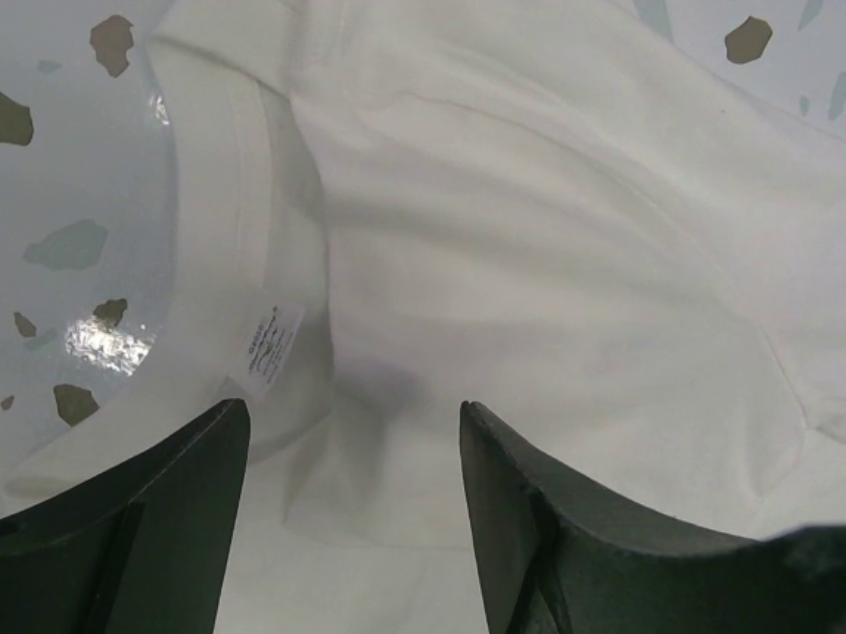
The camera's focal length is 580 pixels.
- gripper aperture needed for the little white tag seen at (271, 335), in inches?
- Something like 0.6in.
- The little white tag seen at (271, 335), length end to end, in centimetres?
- 3.3cm or so.
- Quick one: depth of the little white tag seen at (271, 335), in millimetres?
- Approximately 190mm.
